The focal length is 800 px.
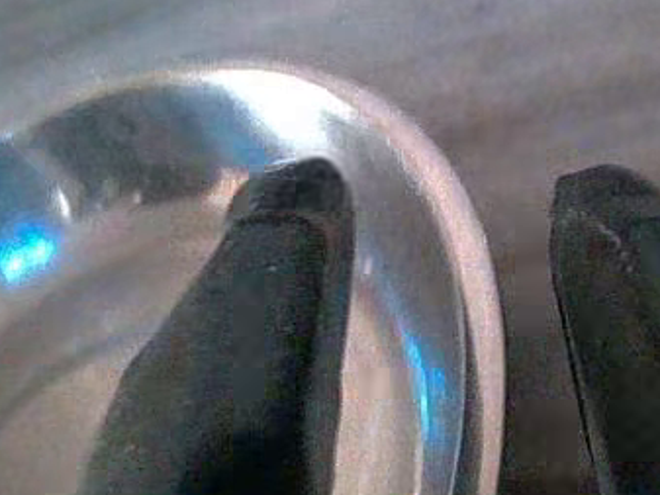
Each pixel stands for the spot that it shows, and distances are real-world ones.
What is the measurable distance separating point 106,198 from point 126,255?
15mm

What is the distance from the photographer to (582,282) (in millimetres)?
82

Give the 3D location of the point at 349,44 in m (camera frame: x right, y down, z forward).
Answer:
(0.004, -0.043, 0.164)

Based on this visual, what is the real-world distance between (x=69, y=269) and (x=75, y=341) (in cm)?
1.8

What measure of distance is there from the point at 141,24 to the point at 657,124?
145 mm

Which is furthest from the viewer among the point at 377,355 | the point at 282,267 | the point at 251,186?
the point at 377,355

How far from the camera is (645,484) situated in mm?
65

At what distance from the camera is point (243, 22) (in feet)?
0.612

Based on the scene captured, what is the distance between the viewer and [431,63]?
0.490ft

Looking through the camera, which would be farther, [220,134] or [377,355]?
[220,134]

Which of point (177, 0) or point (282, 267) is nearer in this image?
point (282, 267)

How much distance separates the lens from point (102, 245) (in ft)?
0.647

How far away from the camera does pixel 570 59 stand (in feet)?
0.444

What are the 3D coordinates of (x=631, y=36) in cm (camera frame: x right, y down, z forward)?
(5.3, -3.7, 13.3)

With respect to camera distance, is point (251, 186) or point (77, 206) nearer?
point (251, 186)

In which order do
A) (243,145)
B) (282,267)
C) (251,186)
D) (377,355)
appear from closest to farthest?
1. (282,267)
2. (251,186)
3. (377,355)
4. (243,145)

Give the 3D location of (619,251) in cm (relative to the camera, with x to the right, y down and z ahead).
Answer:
(2.9, 0.0, 7.8)

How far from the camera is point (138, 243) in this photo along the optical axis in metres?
0.196

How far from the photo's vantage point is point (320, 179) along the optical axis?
0.104 m

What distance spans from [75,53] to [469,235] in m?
0.153

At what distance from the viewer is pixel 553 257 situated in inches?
3.77

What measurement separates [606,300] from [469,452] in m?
0.019
